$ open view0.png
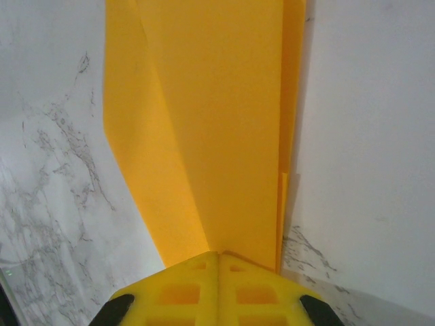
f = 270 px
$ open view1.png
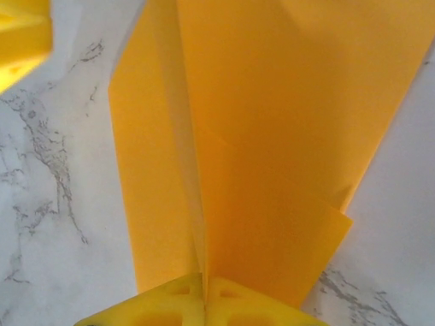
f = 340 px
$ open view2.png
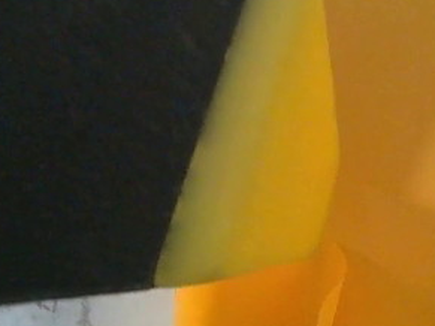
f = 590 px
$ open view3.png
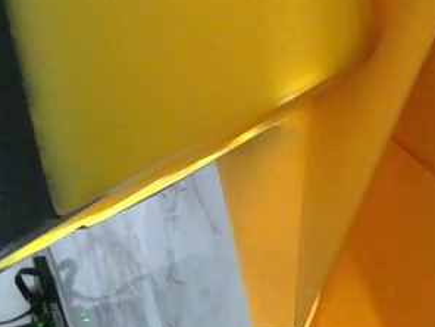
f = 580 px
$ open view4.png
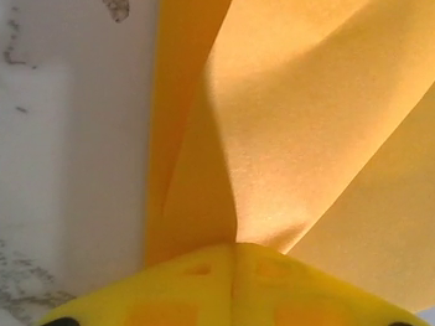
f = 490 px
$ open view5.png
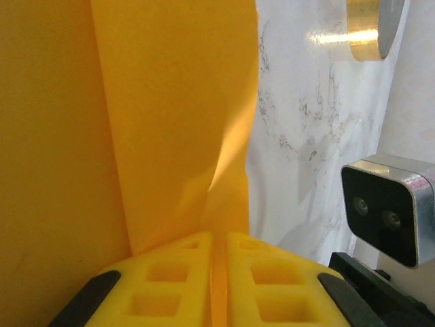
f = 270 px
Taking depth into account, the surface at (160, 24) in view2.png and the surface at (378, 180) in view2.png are 71 millimeters apart.
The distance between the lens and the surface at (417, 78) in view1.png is 81 millimeters.
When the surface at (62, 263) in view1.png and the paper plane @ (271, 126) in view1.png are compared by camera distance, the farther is the surface at (62, 263) in view1.png.
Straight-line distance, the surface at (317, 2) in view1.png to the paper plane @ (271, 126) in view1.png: 36 millimeters.
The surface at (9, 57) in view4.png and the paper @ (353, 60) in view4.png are 61 millimeters apart.
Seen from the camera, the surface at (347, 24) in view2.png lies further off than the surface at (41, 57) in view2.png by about 79 millimeters.
